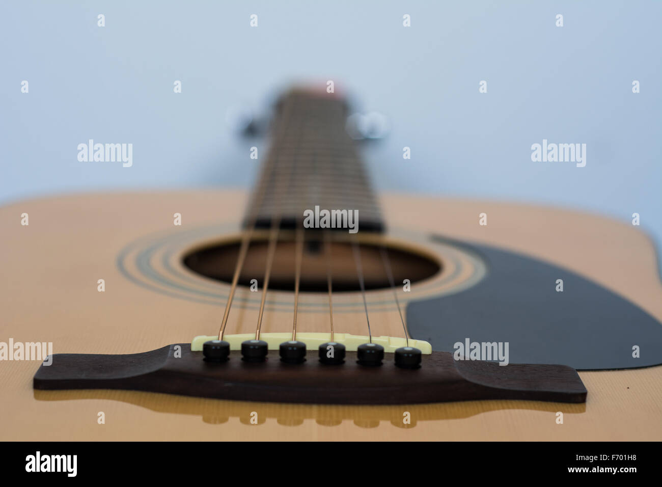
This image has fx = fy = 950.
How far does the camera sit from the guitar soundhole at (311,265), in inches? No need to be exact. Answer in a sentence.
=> The guitar soundhole at (311,265) sits 14 inches from the camera.
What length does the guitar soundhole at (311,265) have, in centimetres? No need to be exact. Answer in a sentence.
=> The real-world length of the guitar soundhole at (311,265) comes to approximately 10 centimetres.
